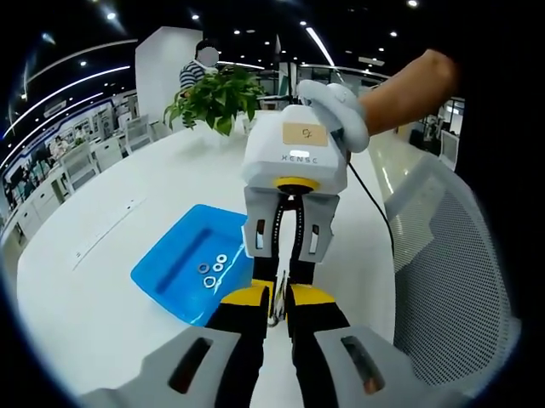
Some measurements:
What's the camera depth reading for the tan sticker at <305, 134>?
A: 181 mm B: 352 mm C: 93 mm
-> C
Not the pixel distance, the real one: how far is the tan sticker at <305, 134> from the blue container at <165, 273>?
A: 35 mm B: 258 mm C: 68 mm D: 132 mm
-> B
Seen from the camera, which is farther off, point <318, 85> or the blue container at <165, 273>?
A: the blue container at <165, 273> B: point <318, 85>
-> A
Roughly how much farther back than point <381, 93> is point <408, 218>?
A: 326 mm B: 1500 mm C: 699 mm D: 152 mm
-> D
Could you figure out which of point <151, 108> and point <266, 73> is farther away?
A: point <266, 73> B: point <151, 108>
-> A
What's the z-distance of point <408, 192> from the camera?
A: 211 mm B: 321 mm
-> B
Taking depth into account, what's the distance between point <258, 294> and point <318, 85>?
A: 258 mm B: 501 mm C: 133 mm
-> C
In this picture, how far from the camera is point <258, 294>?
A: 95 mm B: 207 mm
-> A
